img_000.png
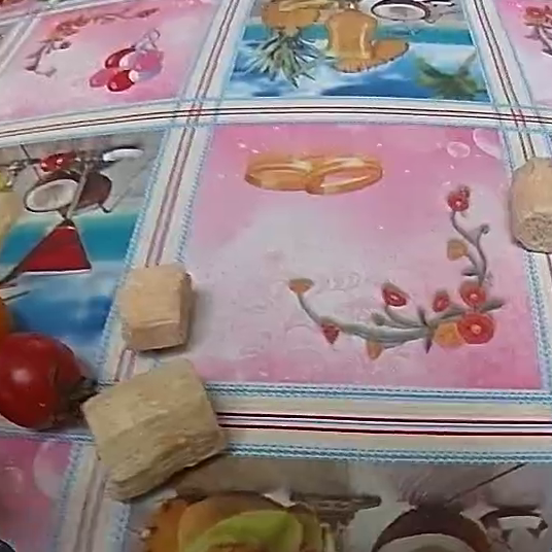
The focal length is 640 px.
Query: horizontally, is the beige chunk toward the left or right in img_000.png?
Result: left
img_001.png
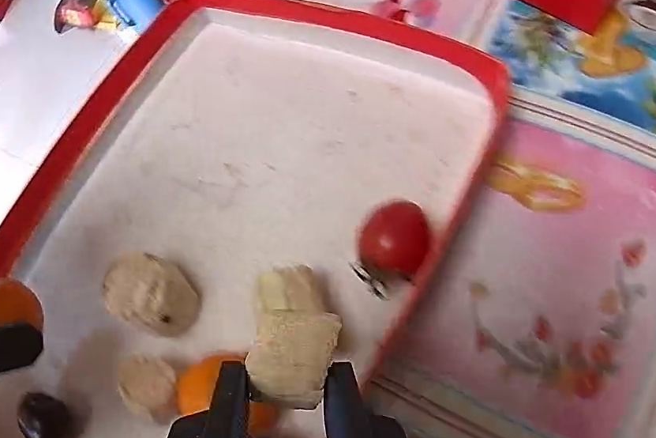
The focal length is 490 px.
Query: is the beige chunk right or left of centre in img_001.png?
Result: left
